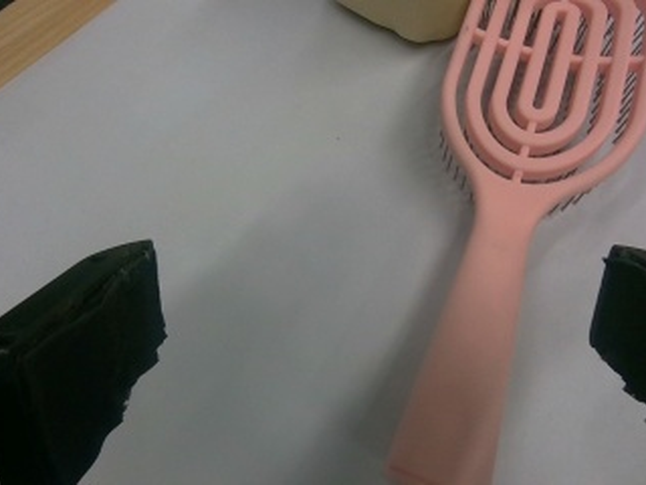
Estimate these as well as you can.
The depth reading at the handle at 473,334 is 5 inches.
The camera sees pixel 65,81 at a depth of 10 inches.
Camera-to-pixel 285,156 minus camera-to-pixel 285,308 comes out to 1 inch.
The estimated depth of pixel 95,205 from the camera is 8 inches.
